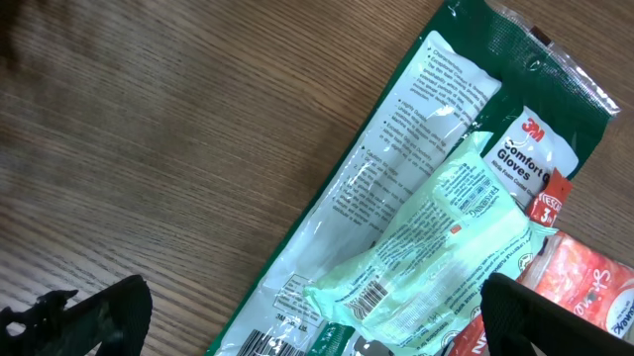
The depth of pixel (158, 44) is 17.3 cm.
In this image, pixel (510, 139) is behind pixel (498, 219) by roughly 2.8 cm.
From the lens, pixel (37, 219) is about 17.2 cm away.
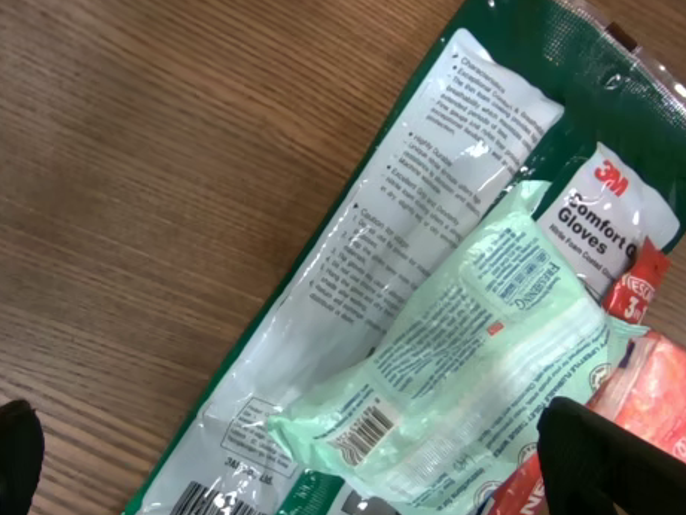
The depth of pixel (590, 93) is 20.3 cm.
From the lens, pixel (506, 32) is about 19.4 cm away.
